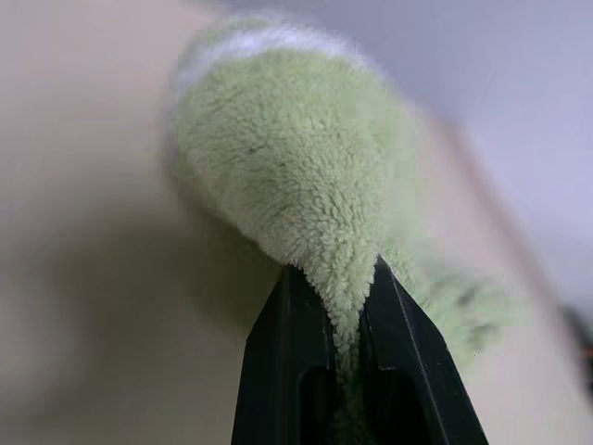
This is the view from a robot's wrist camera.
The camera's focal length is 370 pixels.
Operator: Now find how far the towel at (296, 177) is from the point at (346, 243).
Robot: 1.7 centimetres
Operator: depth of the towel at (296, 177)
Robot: 7.6 centimetres
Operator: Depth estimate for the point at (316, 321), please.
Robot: 6.6 centimetres
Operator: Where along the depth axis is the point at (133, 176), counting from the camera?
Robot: 12.2 centimetres
